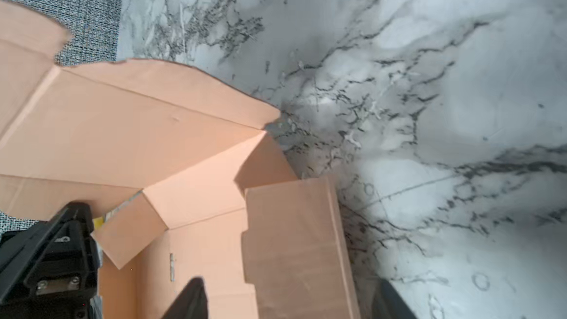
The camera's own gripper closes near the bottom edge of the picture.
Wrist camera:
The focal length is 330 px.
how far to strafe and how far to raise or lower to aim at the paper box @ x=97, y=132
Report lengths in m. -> Left 0.098 metres and up 0.007 metres
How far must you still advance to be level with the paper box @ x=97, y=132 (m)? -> About 0.079 metres
